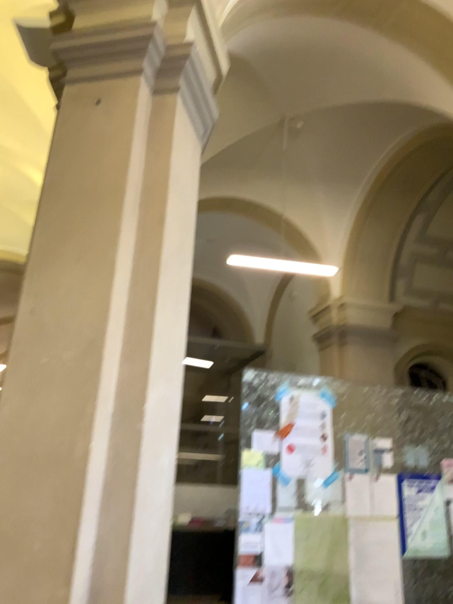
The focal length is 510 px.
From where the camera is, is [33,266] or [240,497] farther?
[240,497]

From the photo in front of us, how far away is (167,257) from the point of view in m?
3.01

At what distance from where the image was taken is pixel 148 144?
317 centimetres

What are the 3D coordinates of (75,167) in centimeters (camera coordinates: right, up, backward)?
(-92, 80, -305)

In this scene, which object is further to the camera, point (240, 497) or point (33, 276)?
point (240, 497)

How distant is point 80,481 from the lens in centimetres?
234

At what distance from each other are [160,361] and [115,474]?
66 cm

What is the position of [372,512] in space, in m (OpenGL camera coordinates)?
(1.09, -1.59, -3.80)

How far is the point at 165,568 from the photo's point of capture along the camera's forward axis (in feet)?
9.09

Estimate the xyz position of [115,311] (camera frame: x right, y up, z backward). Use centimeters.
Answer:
(-61, -6, -277)

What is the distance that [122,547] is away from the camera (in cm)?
242

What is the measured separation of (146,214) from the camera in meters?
3.01

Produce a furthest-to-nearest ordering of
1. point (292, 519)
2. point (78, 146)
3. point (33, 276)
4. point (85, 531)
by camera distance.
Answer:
point (292, 519) > point (78, 146) > point (33, 276) > point (85, 531)

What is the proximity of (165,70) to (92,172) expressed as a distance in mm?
928

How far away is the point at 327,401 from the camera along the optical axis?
398 cm

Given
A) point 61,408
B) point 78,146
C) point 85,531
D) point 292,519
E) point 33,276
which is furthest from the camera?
point 292,519

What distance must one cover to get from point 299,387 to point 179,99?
2285 mm

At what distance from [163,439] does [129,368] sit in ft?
1.49

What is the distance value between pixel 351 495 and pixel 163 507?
5.48 ft

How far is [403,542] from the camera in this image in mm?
3791

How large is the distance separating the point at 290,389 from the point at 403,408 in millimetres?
1035

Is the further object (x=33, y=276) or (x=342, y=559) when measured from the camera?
(x=342, y=559)

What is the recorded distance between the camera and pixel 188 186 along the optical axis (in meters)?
3.47
